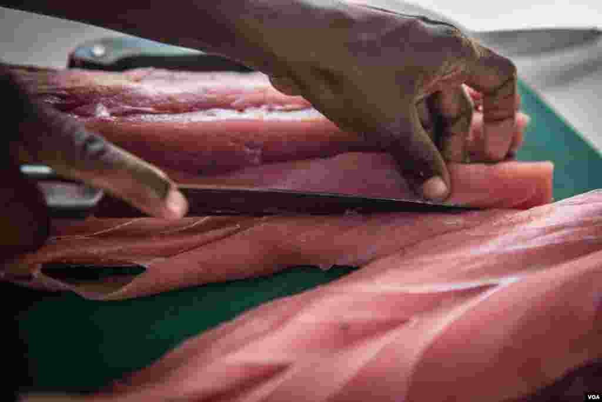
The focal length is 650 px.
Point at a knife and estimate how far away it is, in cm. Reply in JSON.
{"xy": [216, 201], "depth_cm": 37.1}
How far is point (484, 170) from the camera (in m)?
0.416
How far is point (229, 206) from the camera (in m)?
0.376
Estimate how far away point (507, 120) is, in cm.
43.7
